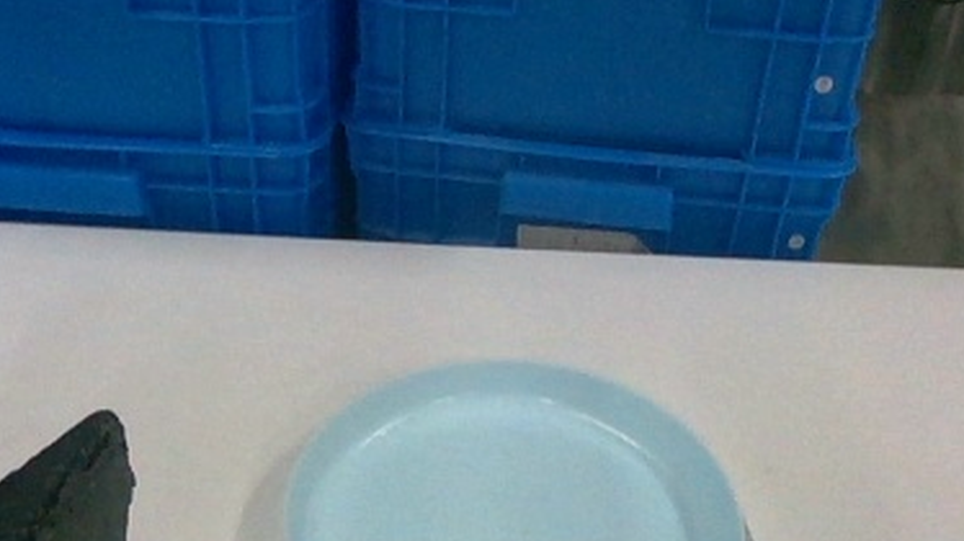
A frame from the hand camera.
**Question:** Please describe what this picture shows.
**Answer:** The picture shows a light blue round plate on a white surface, with stacked blue plastic crates behind it and a dark, pointed gripper finger at the lower left.

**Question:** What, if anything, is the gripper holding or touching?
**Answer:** The visible part of the gripper does not appear to be holding or touching anything.

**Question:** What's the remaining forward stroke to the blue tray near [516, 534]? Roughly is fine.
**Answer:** roughly 229 millimetres

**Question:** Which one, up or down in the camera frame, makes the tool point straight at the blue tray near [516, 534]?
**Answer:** down

